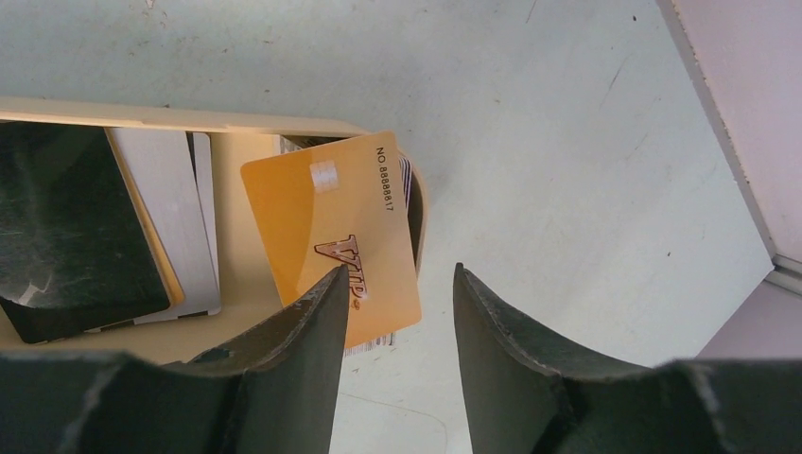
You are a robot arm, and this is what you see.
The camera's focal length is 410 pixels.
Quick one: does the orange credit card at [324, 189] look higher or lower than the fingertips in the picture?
higher
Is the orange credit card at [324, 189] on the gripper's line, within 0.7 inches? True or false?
false
